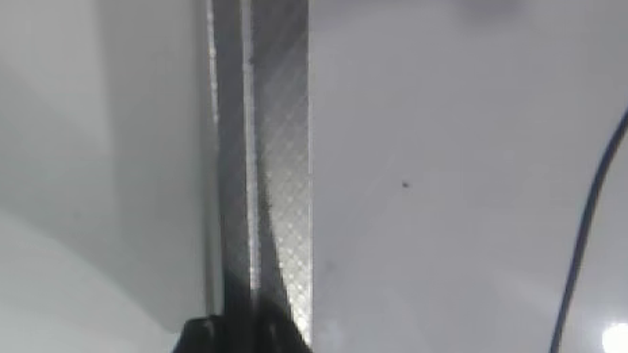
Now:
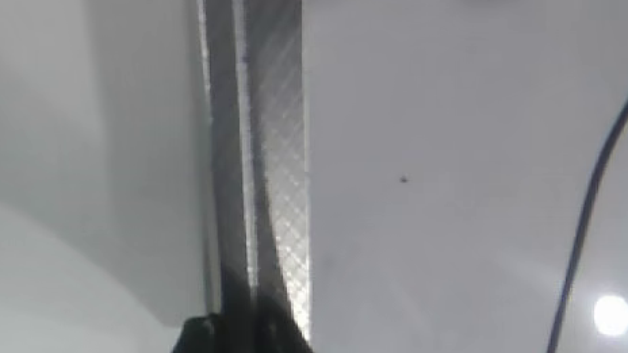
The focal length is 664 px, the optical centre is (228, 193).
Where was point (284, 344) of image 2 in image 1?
on the gripper
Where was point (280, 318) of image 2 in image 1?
on the gripper
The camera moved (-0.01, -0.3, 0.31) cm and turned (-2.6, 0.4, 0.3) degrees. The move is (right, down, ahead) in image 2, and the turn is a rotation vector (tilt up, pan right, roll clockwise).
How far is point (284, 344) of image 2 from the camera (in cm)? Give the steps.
Same point in image 1: it moves with the camera, so can't triangulate
Depth by eye: about 10.3 cm
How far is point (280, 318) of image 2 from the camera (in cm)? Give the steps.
Same point in image 1: it moves with the camera, so can't triangulate
Depth by eye: about 11.3 cm
